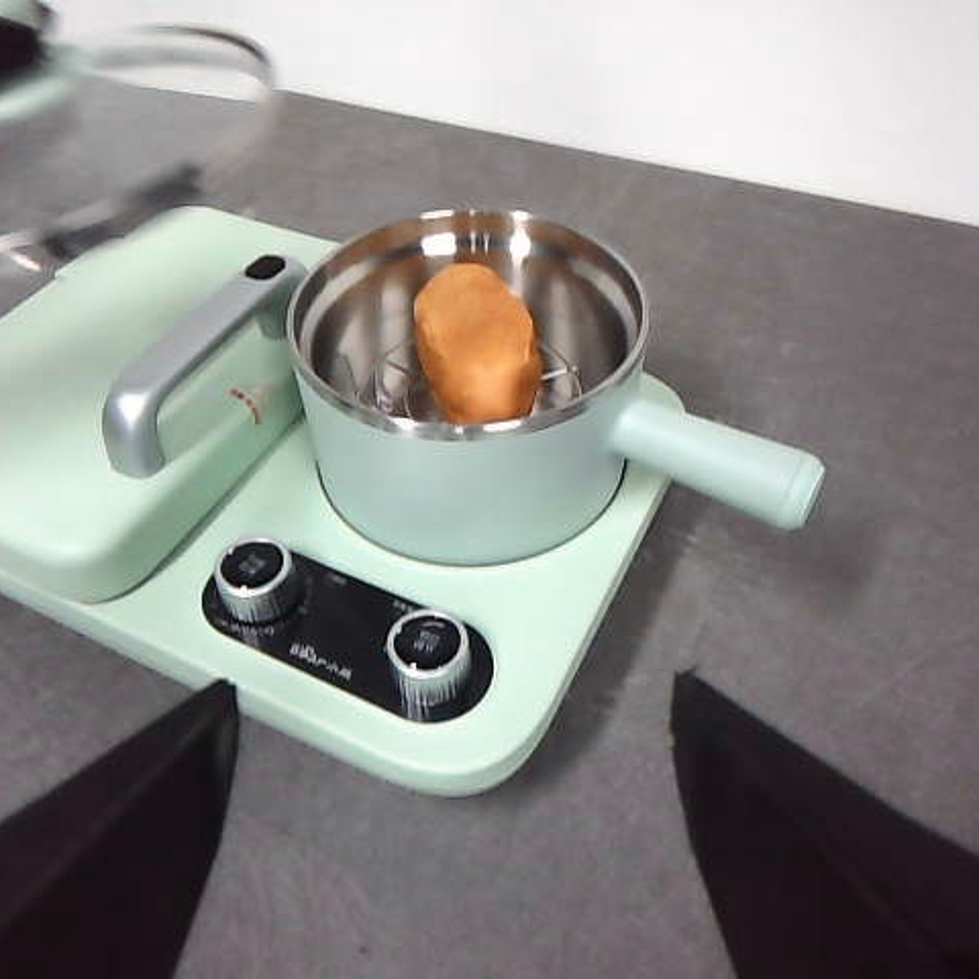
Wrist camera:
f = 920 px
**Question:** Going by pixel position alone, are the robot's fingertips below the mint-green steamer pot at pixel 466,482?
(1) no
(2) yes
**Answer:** (2)

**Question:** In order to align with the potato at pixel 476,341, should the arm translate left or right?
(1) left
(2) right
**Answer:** (2)

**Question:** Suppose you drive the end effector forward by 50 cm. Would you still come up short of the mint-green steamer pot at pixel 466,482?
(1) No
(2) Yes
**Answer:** (1)

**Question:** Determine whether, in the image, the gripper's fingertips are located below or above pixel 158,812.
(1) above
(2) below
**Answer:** (1)

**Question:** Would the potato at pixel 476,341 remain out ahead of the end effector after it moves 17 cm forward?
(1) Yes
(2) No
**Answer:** (1)

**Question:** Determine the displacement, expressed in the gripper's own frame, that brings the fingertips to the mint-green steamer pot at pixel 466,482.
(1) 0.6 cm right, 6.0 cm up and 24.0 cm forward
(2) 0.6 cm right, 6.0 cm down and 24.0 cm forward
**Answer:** (2)

